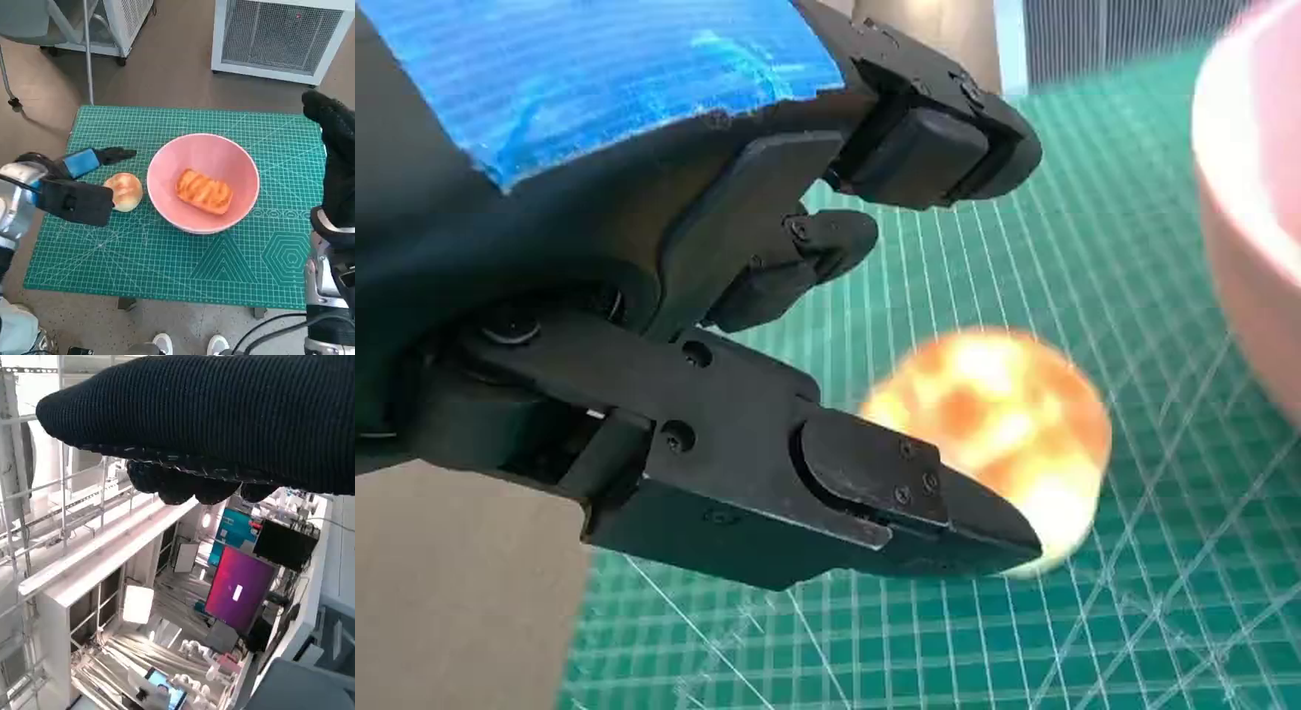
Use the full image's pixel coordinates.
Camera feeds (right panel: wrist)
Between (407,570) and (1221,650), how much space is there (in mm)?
306

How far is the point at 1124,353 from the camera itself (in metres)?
0.21

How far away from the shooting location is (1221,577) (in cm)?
15.8

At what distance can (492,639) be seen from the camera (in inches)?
8.67

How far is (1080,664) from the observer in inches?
6.11

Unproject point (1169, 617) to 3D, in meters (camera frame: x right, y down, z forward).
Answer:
(0.093, 0.070, 0.156)

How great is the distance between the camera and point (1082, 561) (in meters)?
0.17

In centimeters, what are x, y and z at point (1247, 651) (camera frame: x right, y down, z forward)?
(10.7, 7.4, 14.6)

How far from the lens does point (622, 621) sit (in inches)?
8.12

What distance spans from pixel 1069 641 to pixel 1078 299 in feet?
0.42

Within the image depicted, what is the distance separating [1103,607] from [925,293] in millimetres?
142

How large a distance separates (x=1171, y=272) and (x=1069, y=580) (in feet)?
0.43

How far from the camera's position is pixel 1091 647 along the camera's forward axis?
15.7 cm

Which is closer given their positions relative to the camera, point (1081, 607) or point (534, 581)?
point (1081, 607)

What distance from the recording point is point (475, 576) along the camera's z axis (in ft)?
0.79

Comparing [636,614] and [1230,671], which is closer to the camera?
[1230,671]

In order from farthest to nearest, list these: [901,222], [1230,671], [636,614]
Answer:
[901,222], [636,614], [1230,671]
